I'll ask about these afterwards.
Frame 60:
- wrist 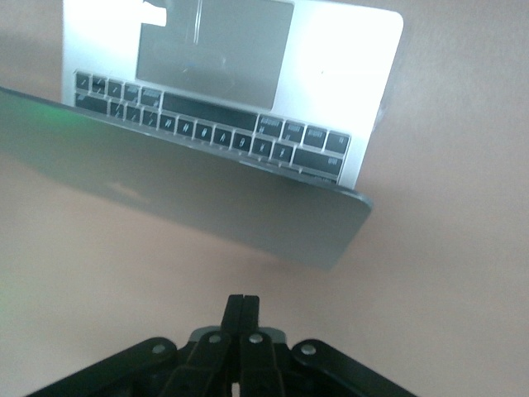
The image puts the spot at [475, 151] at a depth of 24 cm.
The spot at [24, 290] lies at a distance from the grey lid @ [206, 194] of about 29 cm.
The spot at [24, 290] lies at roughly 40 cm from the camera.
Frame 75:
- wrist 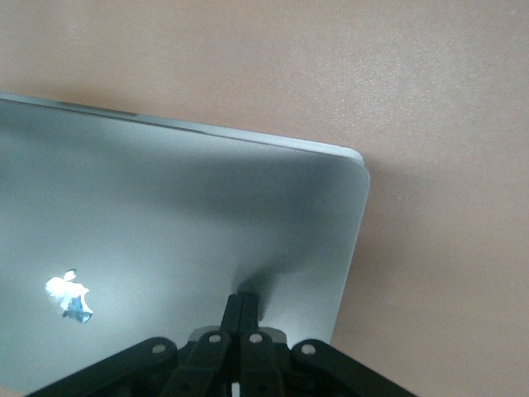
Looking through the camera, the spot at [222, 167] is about 17 cm away.
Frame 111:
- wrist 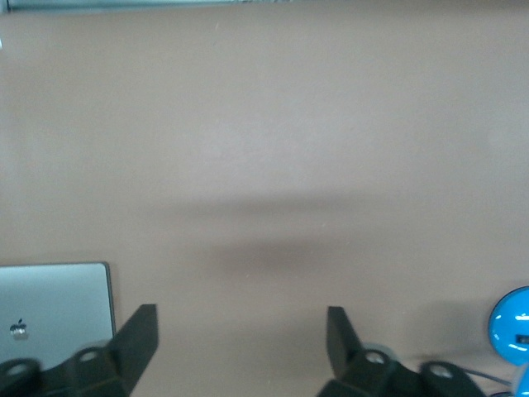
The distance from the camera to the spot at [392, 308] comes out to 53 cm.
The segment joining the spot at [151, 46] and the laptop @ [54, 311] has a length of 45 cm.
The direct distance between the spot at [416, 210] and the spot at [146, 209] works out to 43 cm.
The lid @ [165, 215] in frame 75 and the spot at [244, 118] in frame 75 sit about 7 cm from each other.
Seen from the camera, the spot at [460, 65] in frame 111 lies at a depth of 49 cm.
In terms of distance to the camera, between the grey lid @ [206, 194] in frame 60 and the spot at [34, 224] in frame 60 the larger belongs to the spot at [34, 224] in frame 60.
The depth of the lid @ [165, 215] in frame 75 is 18 cm.
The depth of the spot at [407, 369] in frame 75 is 18 cm.
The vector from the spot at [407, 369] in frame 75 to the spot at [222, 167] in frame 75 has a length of 15 cm.
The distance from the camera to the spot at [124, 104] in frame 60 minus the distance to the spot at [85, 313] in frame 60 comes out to -8 cm.
